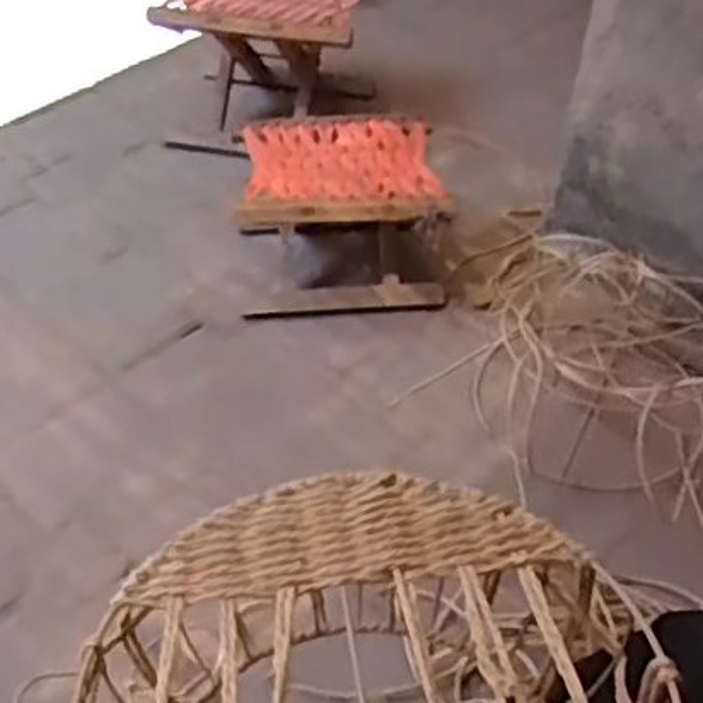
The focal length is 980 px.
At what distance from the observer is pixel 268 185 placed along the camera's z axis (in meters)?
1.312

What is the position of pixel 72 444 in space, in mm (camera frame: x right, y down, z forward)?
(-350, 117, 1214)

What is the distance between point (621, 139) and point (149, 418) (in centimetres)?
72.3

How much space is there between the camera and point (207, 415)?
1265mm

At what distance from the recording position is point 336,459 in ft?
4.114

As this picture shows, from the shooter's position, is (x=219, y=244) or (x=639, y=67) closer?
(x=639, y=67)

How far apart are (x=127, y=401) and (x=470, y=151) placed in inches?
35.00

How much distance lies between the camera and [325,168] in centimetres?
135.8

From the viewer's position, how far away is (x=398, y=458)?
125.3cm

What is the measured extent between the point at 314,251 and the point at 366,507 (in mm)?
982

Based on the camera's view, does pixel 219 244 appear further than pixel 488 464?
Yes

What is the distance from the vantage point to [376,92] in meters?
1.840

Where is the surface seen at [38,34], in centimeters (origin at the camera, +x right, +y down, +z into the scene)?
(-64.2, -64.7, 202.1)

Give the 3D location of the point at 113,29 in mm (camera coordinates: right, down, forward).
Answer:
(-482, -649, 2002)

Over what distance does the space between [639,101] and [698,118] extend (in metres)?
0.080

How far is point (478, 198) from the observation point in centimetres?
180.4

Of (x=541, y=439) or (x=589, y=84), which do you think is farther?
(x=589, y=84)

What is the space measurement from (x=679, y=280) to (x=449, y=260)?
34.6 centimetres

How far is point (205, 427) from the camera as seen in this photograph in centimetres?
125.2

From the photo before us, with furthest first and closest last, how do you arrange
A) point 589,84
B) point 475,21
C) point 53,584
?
point 475,21, point 589,84, point 53,584

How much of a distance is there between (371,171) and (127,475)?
52.2 cm

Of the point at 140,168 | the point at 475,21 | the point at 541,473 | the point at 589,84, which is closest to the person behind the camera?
the point at 541,473

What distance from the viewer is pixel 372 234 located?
4.926 ft
